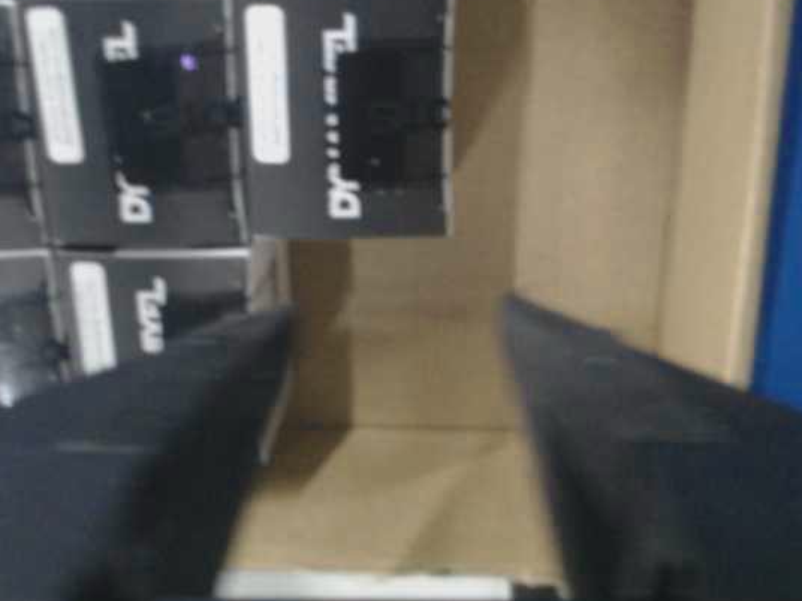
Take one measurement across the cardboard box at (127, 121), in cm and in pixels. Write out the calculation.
Physical span ≈ 4.7 cm
Edge pixels: (39, 126), (238, 116)
Span in pixels = √((238 − 39)² + (126 − 116)²) = 199 px
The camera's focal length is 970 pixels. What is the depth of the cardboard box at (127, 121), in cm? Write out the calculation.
Distance = focal length × physical span / span in pixels = 970 × 4.7 / 199 = 22.9 cm
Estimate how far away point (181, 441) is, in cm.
10.2
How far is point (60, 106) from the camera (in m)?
0.222
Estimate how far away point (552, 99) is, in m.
0.265
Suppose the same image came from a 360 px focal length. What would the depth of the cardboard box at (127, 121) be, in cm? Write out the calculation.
Distance = focal length × physical span / span in pixels = 360 × 4.7 / 199 = 8.5 cm
